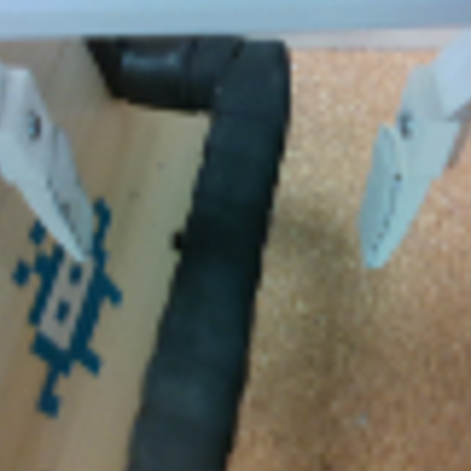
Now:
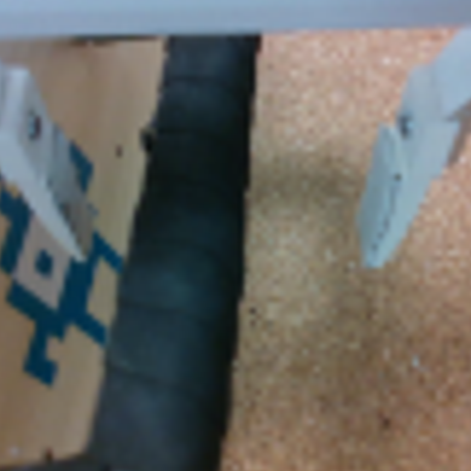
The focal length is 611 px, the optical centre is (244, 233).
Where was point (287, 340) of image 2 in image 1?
[254, 375]
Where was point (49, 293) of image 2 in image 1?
[62, 336]
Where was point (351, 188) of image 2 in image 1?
[333, 244]
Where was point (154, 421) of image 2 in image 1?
out of view
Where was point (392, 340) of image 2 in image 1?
[344, 394]
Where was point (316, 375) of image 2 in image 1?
[274, 413]
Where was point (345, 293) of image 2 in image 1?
[312, 343]
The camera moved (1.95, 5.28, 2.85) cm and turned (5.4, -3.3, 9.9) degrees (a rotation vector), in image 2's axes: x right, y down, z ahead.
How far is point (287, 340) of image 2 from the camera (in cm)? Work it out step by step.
Match in image 1: (254, 375)
Lens distortion: small
With the camera's turn undone = (254, 375) rotated by (-5.4, 3.3, -9.9) degrees = (320, 431)
Parallax in y = 431 − 340 = 91 px
Pixels from centre = 431 − 233 = 198 px
Depth = (focal length × move down − pixels from centre × move ahead) / parallax = (611 × 5.28 − 198 × 2.85) / 91 = (3226.08 − 564.3) / 91 = 2661.78 / 91 = 29.3 cm
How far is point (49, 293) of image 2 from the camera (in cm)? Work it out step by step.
Match in image 1: (62, 336)
Lens distortion: small
With the camera's turn undone = (62, 336) rotated by (-5.4, 3.3, -9.9) degrees = (121, 421)
Parallax in y = 421 − 293 = 128 px
Pixels from centre = 421 − 233 = 188 px
Depth = (focal length × move down − pixels from centre × move ahead) / parallax = (611 × 5.28 − 188 × 2.85) / 128 = (3226.08 − 535.8) / 128 = 2690.28 / 128 = 21.0 cm
